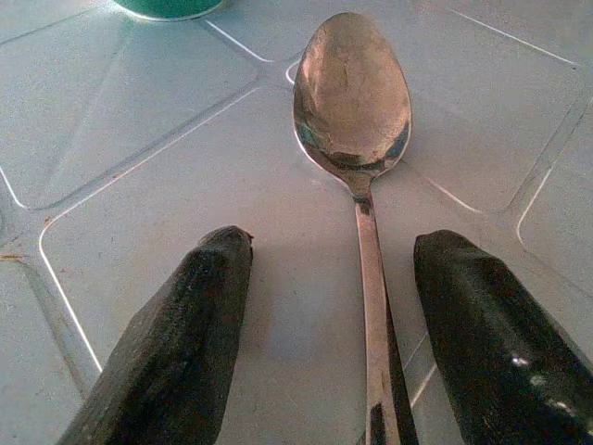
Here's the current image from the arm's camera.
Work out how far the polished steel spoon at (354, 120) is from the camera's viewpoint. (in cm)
roughly 11.8 cm
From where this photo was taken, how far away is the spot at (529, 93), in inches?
roughly 5.8 in
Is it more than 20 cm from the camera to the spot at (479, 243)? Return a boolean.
false
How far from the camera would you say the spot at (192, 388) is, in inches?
roughly 2.4 in
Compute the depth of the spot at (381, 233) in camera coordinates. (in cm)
roughly 10.8 cm
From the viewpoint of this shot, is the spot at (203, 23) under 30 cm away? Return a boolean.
true
